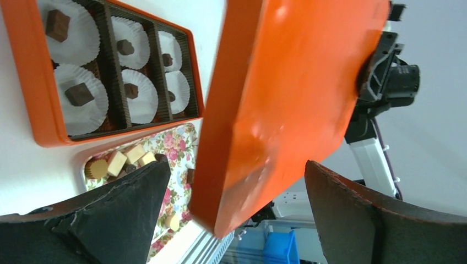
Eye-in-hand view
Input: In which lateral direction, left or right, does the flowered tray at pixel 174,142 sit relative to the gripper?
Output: To center on the flowered tray at pixel 174,142, the arm must translate left.
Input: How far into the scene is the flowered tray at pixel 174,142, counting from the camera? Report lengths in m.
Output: The z-distance from the camera to the flowered tray at pixel 174,142 is 0.533 metres.
